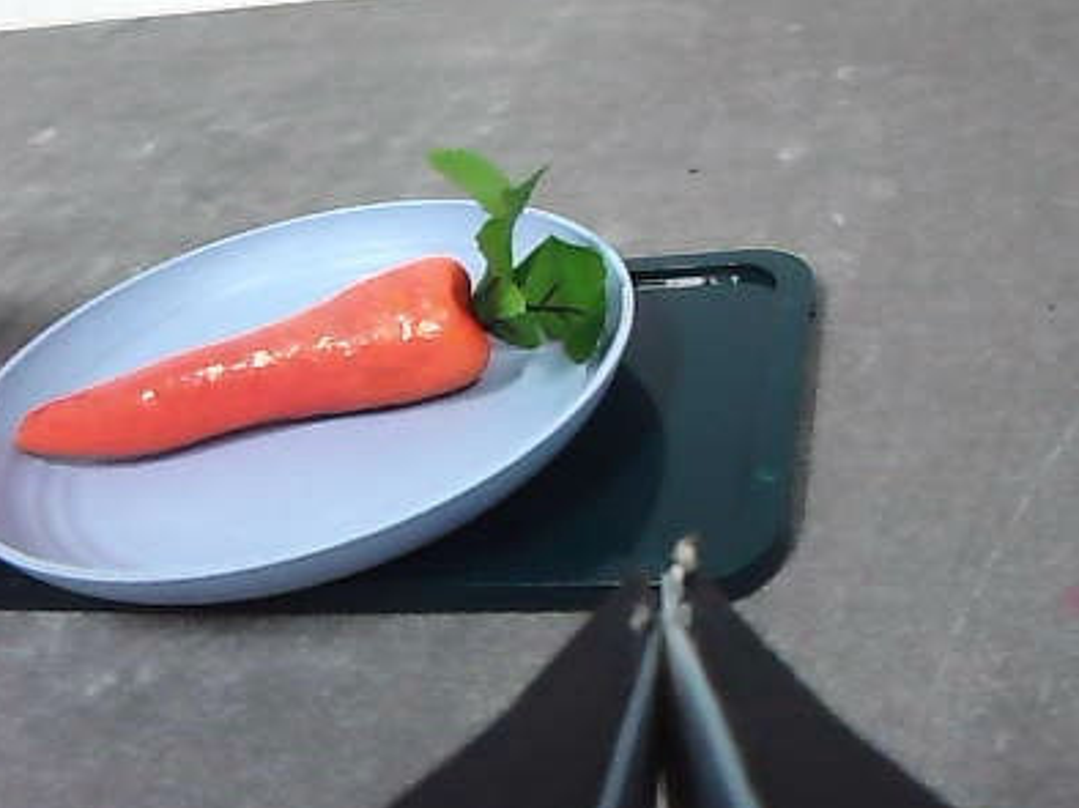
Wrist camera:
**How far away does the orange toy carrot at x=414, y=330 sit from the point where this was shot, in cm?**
Approx. 36.2 cm.

